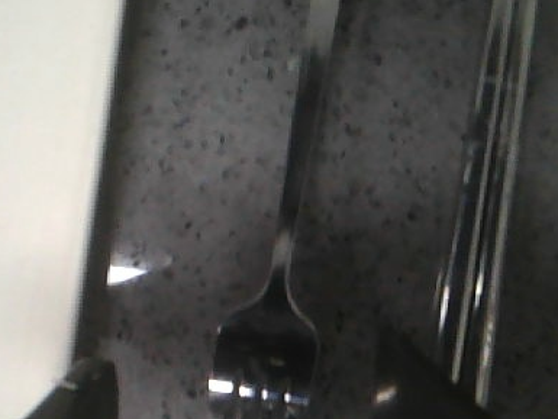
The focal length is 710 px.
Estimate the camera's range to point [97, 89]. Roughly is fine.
17cm.
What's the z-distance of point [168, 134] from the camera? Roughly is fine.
18cm.
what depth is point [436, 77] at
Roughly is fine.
18cm.
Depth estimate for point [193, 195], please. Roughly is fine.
18cm.
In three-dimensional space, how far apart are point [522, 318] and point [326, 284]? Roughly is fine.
5cm.
